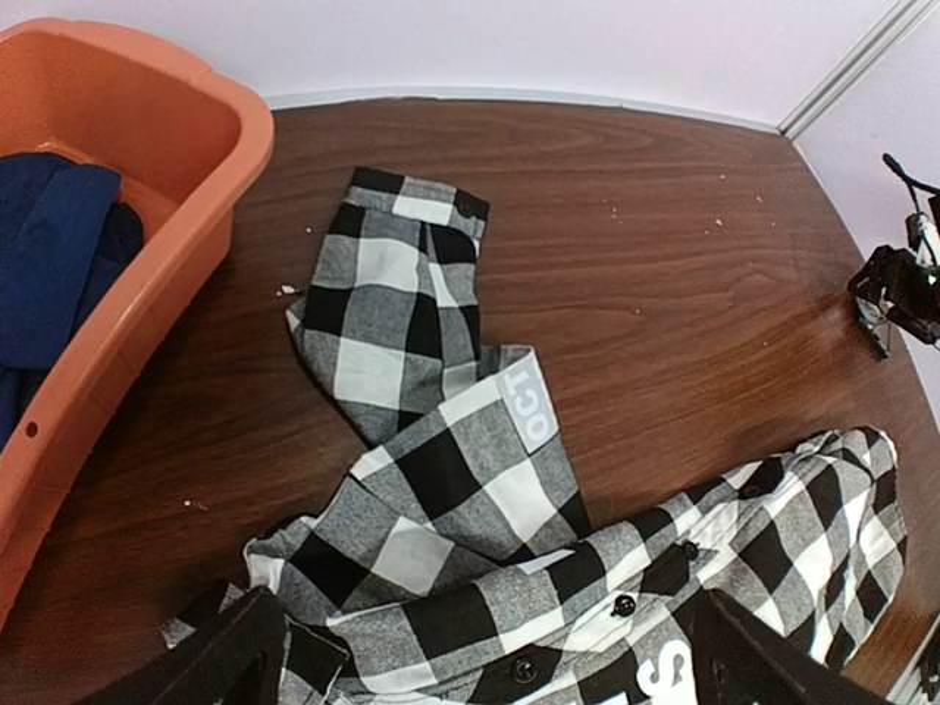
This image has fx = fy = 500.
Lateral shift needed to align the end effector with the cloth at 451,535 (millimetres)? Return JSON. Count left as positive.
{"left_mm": 19}
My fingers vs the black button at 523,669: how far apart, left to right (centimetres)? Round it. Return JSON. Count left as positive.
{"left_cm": -2}
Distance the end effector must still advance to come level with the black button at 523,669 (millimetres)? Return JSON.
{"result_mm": 67}
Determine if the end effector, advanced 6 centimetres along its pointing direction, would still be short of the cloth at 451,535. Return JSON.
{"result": true}
